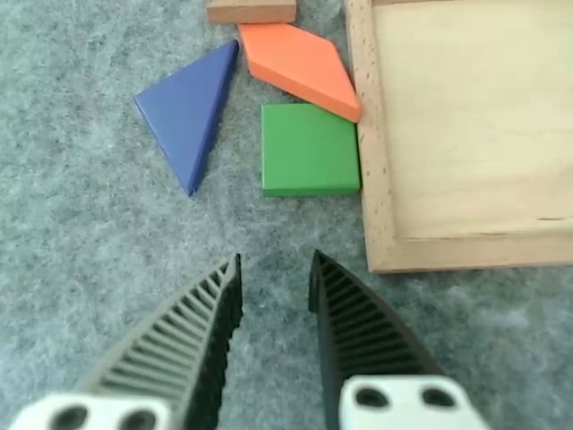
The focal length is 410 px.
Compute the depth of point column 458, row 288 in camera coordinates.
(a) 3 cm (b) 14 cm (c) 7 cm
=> b
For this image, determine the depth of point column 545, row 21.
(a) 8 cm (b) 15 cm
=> b
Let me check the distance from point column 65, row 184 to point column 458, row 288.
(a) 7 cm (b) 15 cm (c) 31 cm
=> b
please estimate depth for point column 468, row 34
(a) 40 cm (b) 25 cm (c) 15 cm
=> c
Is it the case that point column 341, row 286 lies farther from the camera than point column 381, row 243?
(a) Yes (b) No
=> b
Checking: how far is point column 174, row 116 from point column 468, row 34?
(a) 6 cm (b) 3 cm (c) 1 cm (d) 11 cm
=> d
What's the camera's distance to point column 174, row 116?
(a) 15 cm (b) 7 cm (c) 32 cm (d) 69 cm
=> a
